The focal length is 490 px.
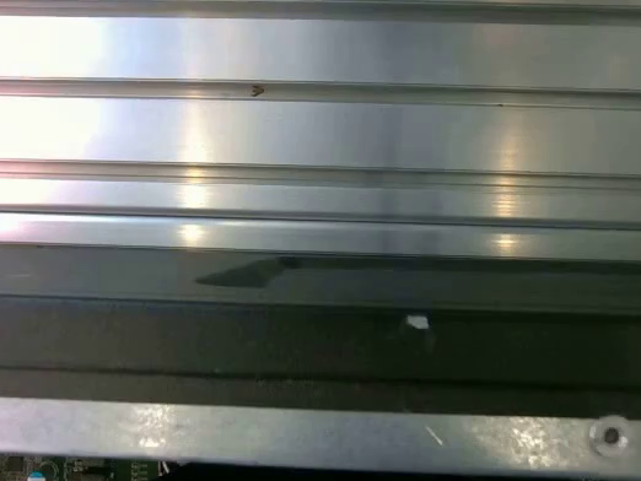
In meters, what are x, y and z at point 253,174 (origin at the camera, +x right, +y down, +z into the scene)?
(-0.033, -0.032, 0.238)

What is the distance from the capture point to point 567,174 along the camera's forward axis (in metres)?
0.23

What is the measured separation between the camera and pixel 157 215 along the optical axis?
0.24m

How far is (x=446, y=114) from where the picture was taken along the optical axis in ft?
0.77

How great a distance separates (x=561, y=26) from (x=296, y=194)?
0.488 ft

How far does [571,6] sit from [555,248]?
0.12m

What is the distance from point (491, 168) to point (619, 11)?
9.4 centimetres

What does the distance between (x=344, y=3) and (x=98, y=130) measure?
13.5cm

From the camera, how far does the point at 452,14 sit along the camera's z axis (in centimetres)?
22.8

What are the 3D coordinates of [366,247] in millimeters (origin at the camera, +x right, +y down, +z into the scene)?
(22, 3, 238)

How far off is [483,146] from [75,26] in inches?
8.14

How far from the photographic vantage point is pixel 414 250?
0.784 ft

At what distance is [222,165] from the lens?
23.8 centimetres

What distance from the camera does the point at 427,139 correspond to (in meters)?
0.23

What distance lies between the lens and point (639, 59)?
0.747ft

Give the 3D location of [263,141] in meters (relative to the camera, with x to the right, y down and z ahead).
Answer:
(-0.028, -0.048, 0.236)

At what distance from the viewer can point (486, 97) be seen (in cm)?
23.3

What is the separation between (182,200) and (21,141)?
8.6cm
